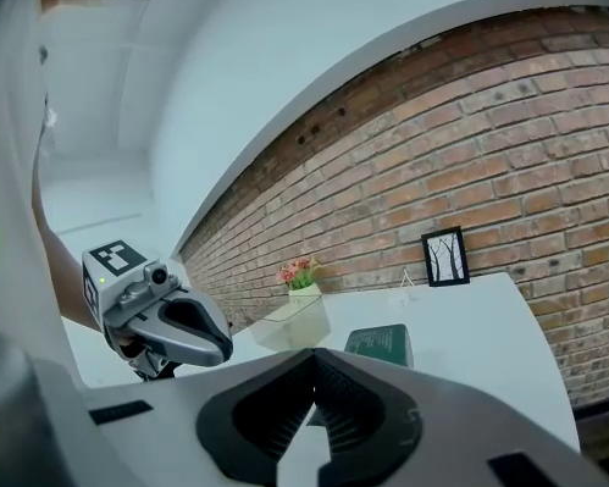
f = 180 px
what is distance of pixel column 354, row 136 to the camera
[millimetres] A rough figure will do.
563 mm
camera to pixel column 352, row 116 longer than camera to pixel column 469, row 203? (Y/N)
Y
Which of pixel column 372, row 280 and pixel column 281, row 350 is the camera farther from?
pixel column 372, row 280
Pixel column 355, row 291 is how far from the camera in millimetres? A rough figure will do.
660 mm
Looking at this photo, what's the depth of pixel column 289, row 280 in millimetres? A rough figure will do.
655 mm
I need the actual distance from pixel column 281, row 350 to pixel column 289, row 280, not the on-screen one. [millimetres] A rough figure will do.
296 mm
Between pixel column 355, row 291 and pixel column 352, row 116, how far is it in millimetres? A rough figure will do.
615 mm
